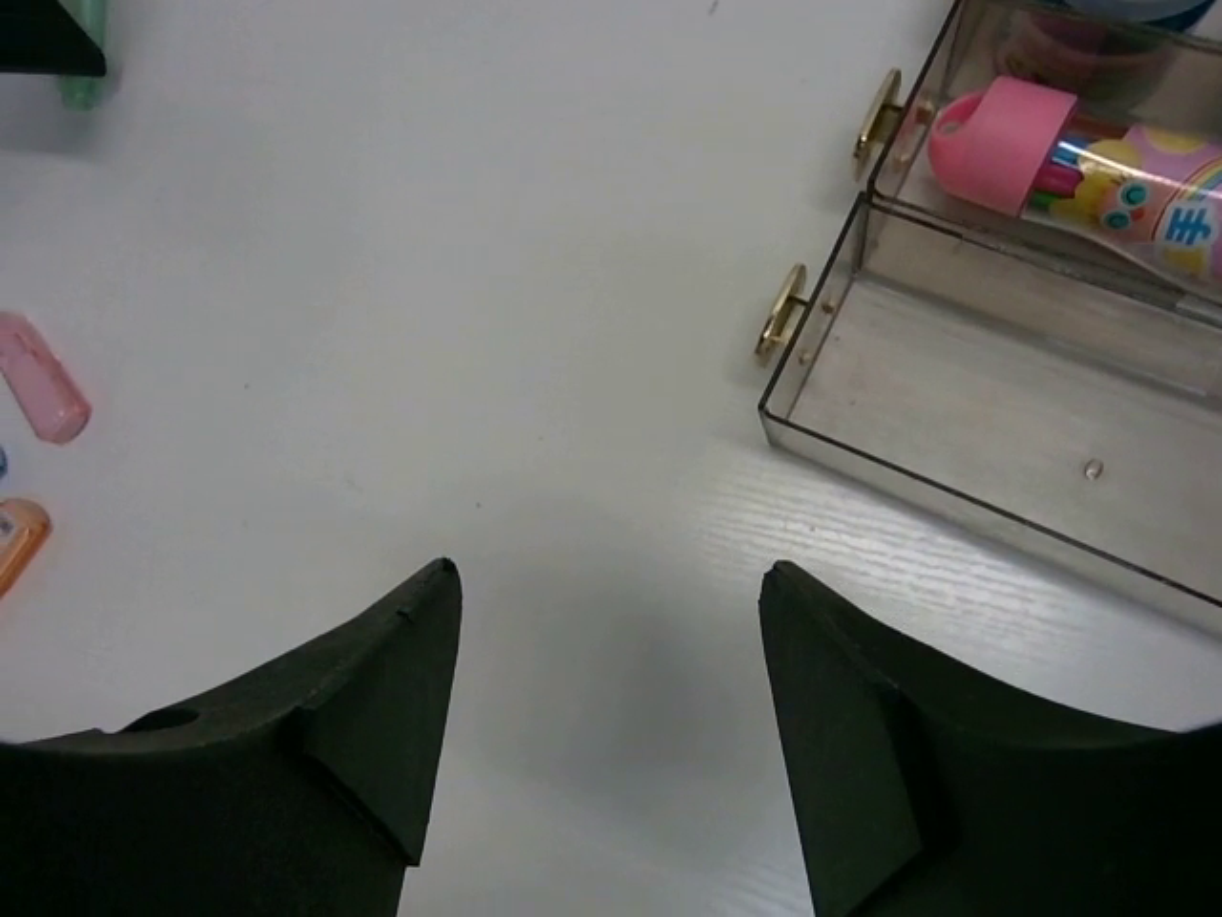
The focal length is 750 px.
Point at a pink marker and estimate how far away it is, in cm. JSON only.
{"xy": [48, 396], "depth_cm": 37.8}
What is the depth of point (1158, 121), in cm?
25.6
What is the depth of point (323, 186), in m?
0.367
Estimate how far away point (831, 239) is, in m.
0.305
